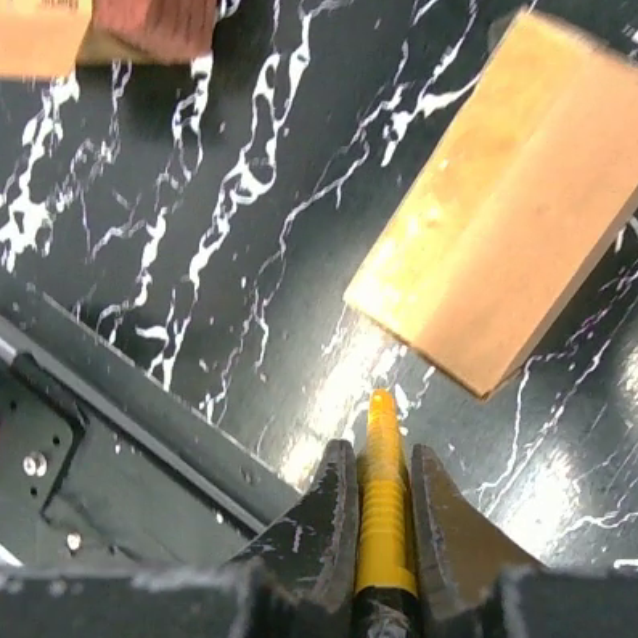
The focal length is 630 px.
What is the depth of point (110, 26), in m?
0.299
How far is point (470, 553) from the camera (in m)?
0.083
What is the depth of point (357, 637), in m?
0.082
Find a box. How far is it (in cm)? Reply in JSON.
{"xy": [561, 140], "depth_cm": 19.5}
